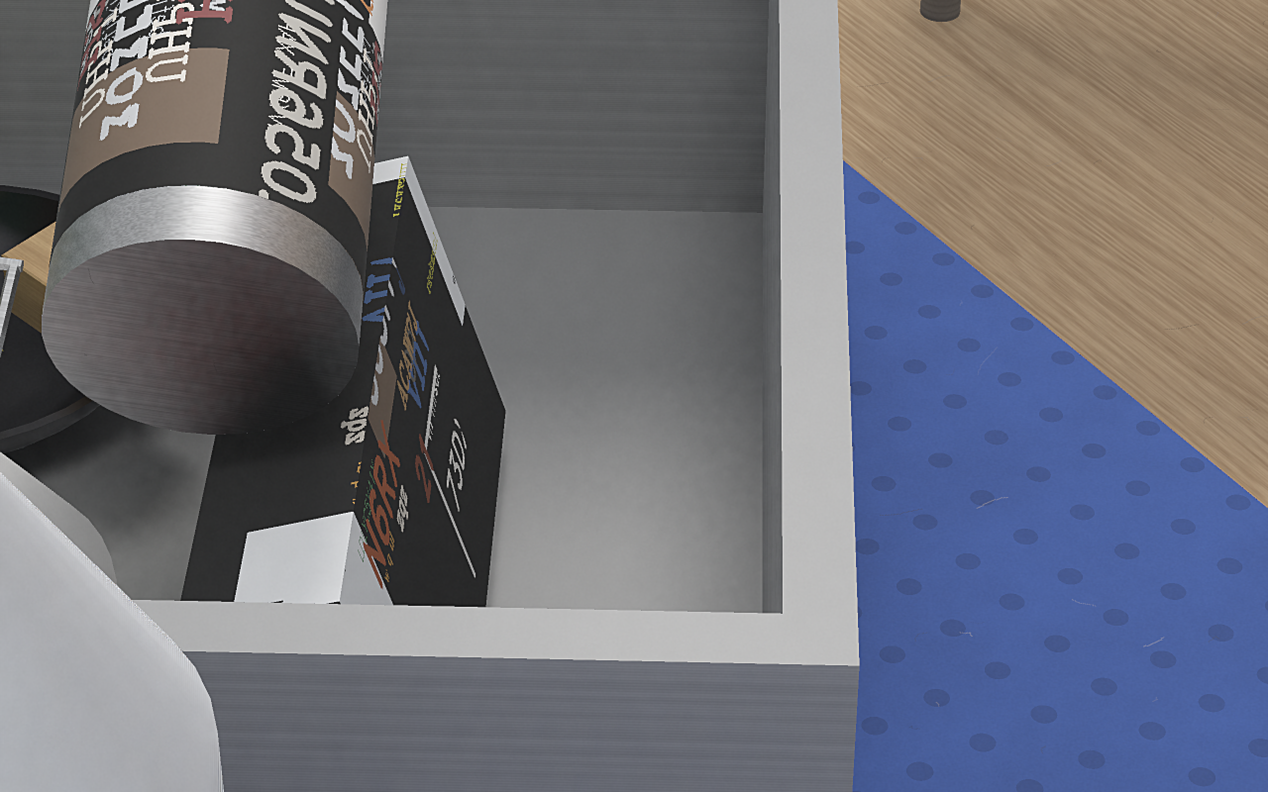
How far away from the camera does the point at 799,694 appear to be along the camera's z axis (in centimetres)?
60.2

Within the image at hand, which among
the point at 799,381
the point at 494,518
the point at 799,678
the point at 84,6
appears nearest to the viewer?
the point at 799,678

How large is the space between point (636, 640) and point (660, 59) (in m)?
0.397

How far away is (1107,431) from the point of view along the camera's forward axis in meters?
0.925

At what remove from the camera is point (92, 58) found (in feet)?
2.478

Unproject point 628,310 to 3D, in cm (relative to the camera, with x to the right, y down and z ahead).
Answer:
(-0.2, -2.5, 96.5)

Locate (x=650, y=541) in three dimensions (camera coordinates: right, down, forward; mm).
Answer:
(4, 39, 883)

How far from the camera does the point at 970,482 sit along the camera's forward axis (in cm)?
90.7

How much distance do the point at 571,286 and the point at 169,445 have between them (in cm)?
13.3

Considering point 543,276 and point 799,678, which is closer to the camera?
point 799,678

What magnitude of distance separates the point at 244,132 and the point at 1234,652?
0.982 ft

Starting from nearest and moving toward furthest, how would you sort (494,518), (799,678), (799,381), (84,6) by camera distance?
(799,678) → (799,381) → (494,518) → (84,6)

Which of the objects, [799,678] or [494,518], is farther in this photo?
[494,518]

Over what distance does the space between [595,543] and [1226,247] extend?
1264 mm

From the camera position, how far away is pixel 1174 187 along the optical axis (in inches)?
83.95

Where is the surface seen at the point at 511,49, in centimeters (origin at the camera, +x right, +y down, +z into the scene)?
(-3.6, -10.2, 97.3)

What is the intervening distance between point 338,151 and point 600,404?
0.207 meters

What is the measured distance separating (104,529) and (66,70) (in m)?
0.165

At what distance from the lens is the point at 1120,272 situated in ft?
6.751

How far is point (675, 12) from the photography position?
3.159 feet

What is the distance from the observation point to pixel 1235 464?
6.258 feet

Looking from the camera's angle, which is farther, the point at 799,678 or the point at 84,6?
the point at 84,6

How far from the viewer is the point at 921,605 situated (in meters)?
0.867
